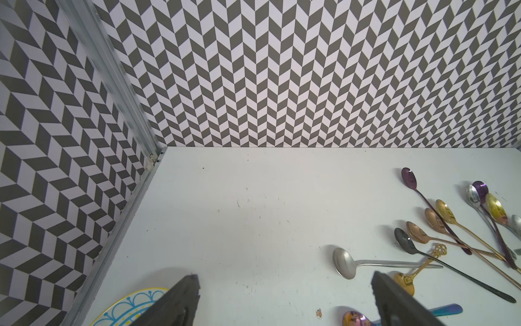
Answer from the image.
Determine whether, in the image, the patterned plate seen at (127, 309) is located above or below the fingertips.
The patterned plate seen at (127, 309) appears below the fingertips in the image.

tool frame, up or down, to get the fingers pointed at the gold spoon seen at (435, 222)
In the end effector's frame, the vertical direction toward the gold spoon seen at (435, 222) is down.

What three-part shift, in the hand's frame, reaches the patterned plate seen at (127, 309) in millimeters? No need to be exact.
Roughly 212 millimetres to the left, 193 millimetres down and 89 millimetres forward.

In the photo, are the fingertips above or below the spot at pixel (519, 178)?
In the photo, the fingertips are below the spot at pixel (519, 178).

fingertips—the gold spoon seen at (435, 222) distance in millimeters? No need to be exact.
Looks like 445 millimetres.

